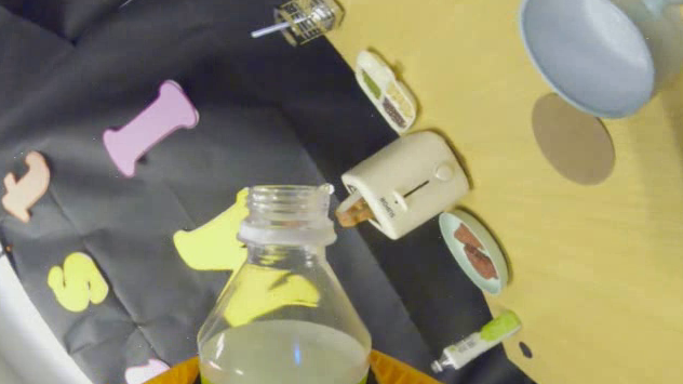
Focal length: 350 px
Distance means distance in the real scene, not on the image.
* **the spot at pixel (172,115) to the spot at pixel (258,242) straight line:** 30.5 inches.
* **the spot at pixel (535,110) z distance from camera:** 11.9 inches.
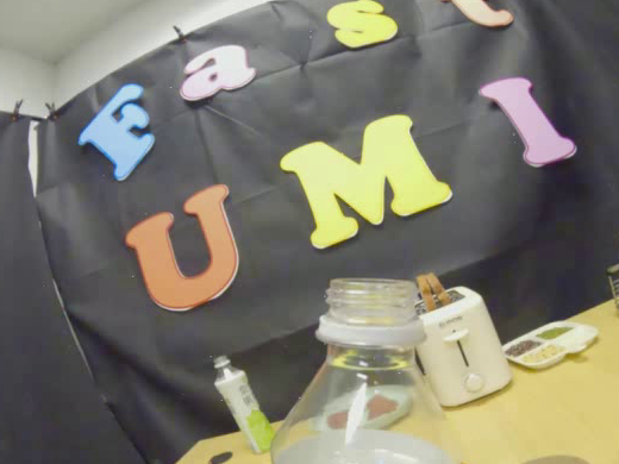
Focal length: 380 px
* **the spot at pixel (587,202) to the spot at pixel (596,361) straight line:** 19.6 inches.
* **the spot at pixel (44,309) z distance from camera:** 32.8 inches.
